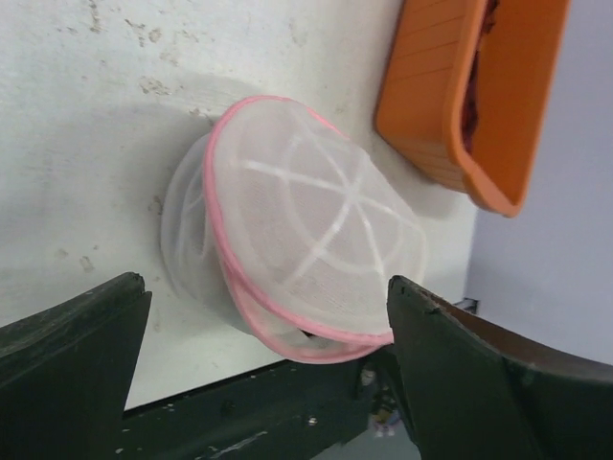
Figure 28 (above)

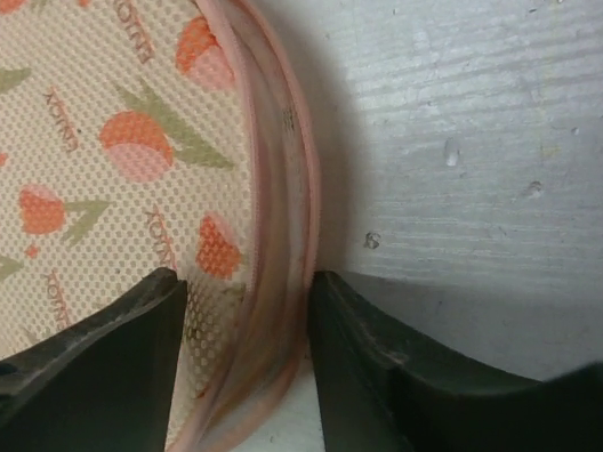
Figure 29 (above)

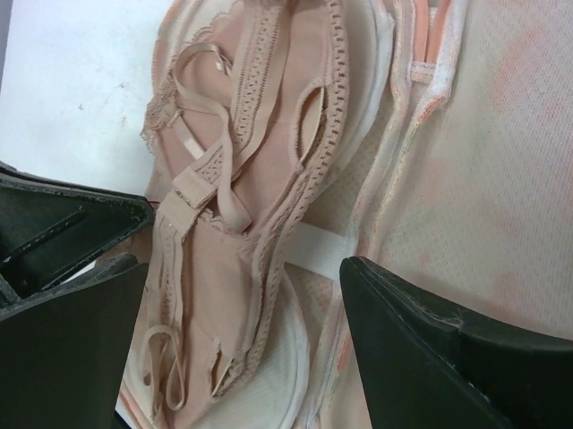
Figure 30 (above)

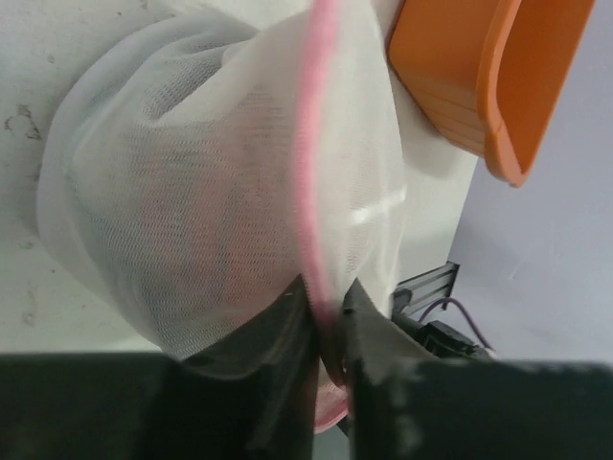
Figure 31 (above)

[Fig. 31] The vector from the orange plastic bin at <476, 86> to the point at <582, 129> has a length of 45.7 cm.
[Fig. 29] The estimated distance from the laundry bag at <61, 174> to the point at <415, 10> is 11.6 cm.
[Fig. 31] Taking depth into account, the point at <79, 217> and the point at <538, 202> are 68.2 cm apart.
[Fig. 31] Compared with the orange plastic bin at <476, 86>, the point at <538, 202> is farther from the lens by 37.3 cm.
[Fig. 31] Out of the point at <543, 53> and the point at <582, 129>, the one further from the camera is the point at <582, 129>.
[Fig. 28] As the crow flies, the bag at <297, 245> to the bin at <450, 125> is 23.0 cm.
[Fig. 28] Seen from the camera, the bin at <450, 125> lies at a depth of 37.3 cm.
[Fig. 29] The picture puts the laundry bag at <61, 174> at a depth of 15.3 cm.
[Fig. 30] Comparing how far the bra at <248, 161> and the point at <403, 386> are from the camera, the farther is the bra at <248, 161>.
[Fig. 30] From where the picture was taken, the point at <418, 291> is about 10.5 cm away.
